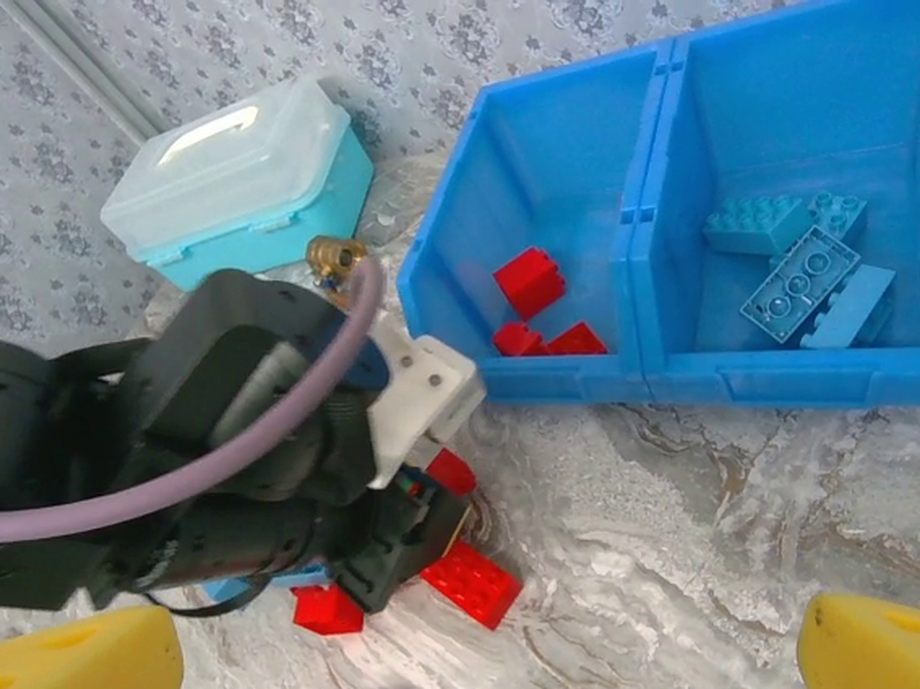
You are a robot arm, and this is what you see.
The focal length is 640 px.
Someone behind the camera has a finger on the red lego at 464,576. Should I tell them to slide it right or left to reach the blue brick at 821,260? -> right
Measuring horizontal pixel position from the image's left edge, is the blue brick at 821,260 farther from that edge than the red lego at 464,576? -> yes
Rejecting the object shown lower in the frame, which of the red lego at 464,576 or the blue brick at 821,260 would be chosen? -> the blue brick
